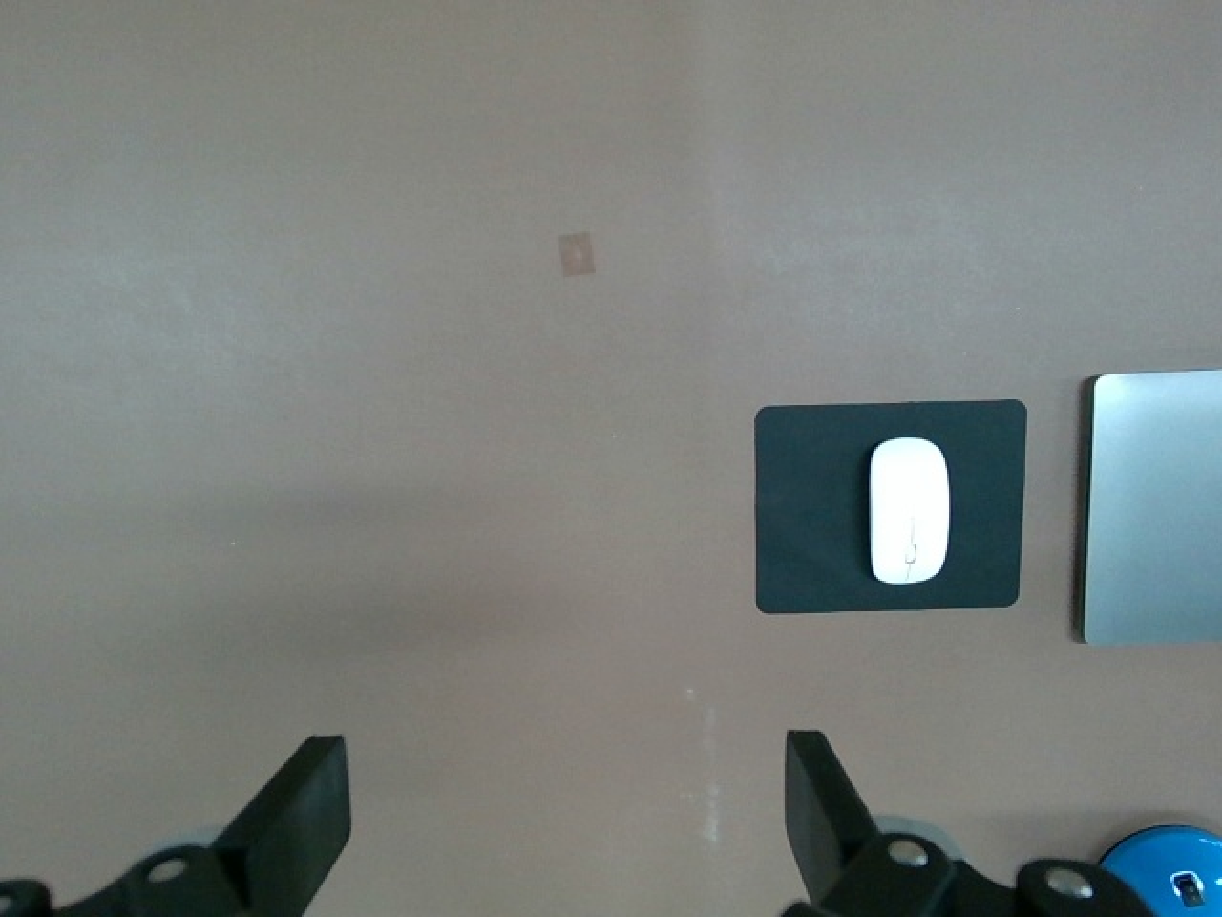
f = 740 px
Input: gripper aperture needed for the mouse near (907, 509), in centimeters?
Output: Approximately 6.1 centimeters
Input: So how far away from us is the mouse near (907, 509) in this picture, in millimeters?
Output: Approximately 558 millimeters
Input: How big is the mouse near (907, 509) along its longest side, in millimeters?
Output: Approximately 112 millimeters
